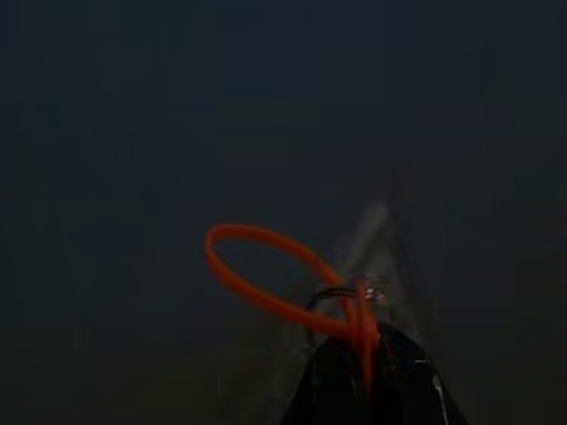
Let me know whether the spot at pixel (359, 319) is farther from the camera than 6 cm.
Yes.

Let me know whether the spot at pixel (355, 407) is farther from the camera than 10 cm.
No.

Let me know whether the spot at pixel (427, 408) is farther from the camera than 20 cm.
No.

